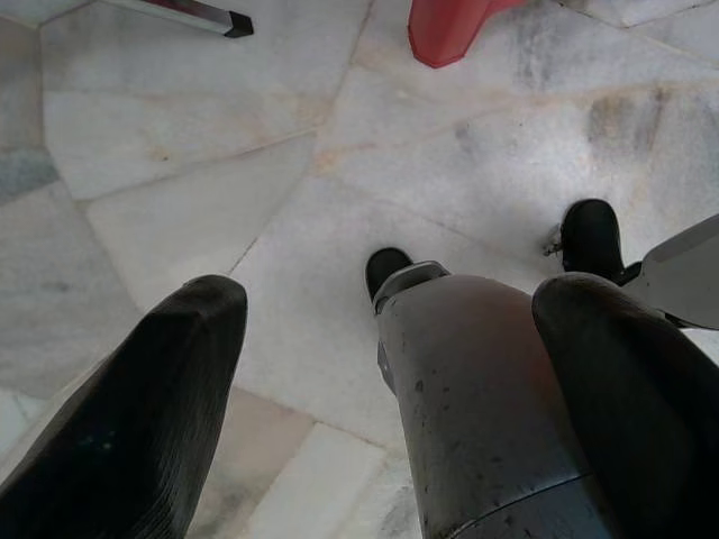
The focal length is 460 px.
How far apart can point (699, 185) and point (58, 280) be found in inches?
34.41

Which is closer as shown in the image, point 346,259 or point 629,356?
point 629,356

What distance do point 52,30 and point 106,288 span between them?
0.344 meters

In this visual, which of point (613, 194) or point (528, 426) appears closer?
point (528, 426)

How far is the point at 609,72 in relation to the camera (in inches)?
22.98

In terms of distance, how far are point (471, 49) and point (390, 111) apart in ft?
0.425

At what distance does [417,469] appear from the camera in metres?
0.115

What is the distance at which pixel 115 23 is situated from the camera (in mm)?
587

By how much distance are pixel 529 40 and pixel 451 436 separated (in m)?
0.612

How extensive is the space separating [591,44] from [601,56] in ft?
0.068

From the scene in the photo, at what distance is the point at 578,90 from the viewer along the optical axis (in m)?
0.586

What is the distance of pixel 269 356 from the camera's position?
0.625 meters

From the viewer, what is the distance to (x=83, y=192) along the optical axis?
611mm

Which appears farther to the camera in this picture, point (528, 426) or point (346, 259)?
point (346, 259)

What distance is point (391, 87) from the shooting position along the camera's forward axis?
0.586 m

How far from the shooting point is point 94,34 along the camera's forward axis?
59.0cm

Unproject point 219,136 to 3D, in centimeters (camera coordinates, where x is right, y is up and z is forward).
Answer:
(-19.1, 17.6, 59.8)

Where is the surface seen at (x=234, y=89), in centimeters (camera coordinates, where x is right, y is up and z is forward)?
(-17.0, 23.6, 59.2)

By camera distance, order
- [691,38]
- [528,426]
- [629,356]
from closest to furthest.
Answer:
[629,356] → [528,426] → [691,38]

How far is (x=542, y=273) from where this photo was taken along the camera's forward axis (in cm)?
60.7

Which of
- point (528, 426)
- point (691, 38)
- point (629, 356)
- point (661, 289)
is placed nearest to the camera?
point (629, 356)

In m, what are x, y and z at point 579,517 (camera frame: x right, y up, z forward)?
(0.036, -0.042, 0.076)

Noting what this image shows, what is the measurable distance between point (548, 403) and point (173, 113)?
0.626 metres
